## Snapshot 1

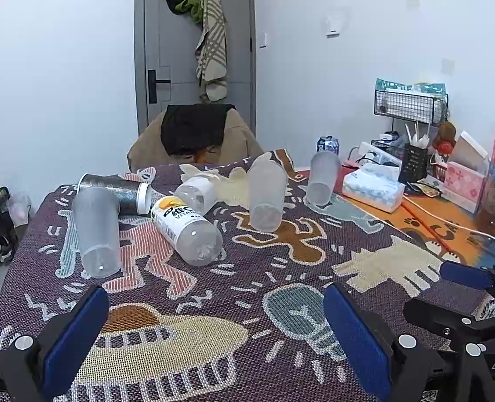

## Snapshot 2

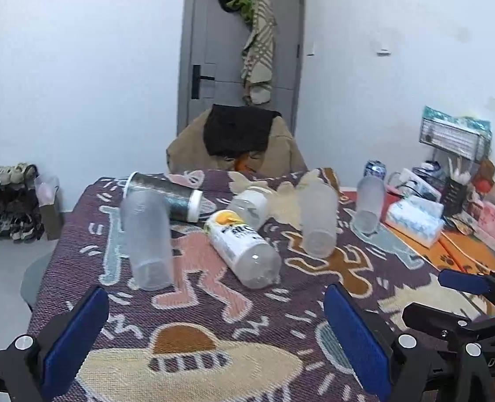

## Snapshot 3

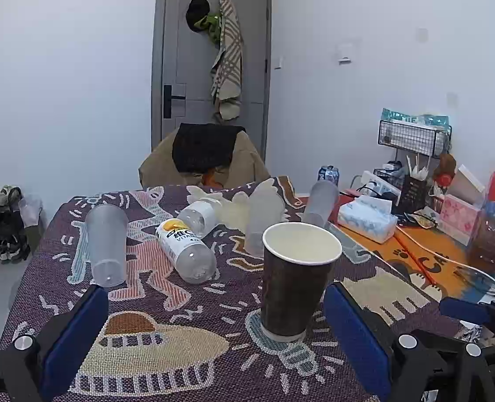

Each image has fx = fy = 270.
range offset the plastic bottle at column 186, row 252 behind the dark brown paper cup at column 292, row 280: 13.4 centimetres
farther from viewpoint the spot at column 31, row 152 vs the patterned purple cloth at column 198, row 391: the spot at column 31, row 152
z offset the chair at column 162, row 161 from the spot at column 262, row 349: 91.1 centimetres
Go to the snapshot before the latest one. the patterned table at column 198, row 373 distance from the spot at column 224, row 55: 184.7 centimetres
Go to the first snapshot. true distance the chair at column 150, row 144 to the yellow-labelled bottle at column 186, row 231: 90.9 centimetres
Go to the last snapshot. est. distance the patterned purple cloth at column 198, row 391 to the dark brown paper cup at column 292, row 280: 15.4 centimetres
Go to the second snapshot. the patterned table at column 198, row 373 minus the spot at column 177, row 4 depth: -117.7 centimetres
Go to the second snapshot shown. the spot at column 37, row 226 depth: 145.7 centimetres
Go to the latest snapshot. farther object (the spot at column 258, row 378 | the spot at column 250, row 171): the spot at column 250, row 171
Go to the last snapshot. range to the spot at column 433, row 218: 75.3 centimetres
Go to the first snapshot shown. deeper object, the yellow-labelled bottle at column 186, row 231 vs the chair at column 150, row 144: the chair
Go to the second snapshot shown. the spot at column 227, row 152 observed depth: 115.4 centimetres
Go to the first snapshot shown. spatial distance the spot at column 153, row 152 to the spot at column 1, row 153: 125.2 centimetres
